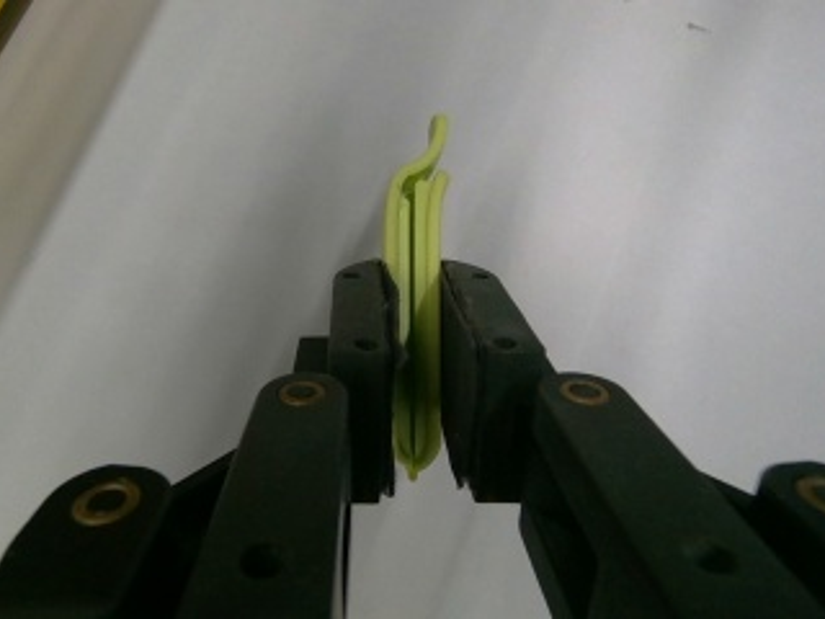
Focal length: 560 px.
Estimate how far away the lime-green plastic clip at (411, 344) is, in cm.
9.3
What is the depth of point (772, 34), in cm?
14.1
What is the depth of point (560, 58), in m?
0.145
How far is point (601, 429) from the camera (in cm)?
6.5
